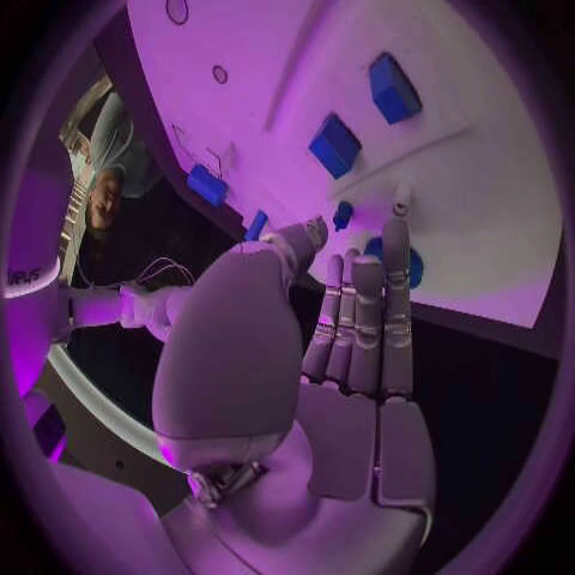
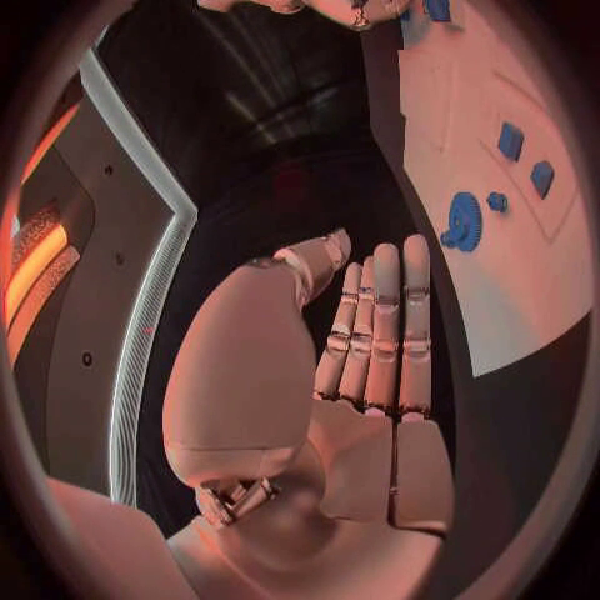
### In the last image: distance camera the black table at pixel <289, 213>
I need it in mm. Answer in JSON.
{"answer_mm": 866}

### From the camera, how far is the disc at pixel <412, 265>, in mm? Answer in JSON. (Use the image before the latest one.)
{"answer_mm": 114}

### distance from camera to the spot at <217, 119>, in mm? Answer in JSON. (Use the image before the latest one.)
{"answer_mm": 108}

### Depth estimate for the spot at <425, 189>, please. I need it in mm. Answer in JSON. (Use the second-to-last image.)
{"answer_mm": 67}

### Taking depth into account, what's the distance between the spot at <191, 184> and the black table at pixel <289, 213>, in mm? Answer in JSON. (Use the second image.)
{"answer_mm": 1263}

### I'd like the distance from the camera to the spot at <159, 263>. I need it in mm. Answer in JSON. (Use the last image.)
{"answer_mm": 1103}

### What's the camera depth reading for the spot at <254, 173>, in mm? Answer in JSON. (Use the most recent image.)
{"answer_mm": 1235}

